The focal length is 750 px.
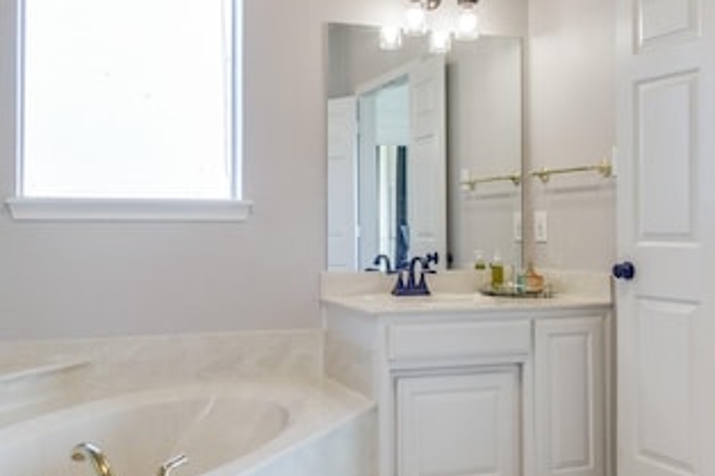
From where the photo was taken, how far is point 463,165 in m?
3.29

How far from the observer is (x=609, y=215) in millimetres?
2975

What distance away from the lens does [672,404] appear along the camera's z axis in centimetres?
261

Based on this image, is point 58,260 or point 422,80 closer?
point 58,260

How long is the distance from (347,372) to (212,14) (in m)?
1.54

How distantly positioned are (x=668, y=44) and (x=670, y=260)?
72 centimetres

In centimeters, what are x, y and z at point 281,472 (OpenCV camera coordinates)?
(-22, 65, 208)

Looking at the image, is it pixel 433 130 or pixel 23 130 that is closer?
pixel 23 130

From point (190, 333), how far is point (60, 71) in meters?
1.14

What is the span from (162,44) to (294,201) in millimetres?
826

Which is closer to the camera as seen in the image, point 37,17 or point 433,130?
point 37,17

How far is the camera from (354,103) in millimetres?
3123

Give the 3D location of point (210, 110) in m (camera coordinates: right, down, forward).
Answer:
(-0.60, -0.52, 3.00)

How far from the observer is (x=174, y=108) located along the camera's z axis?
2.94 m

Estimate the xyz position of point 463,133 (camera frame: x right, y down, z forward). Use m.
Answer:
(0.45, -0.46, 3.30)

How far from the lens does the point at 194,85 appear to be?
2980 millimetres

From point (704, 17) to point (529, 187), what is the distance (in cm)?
109

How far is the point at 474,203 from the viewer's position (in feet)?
10.9

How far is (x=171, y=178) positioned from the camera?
2927mm

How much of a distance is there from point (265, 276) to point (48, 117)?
105 centimetres

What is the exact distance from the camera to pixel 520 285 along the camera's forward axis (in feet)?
10.4
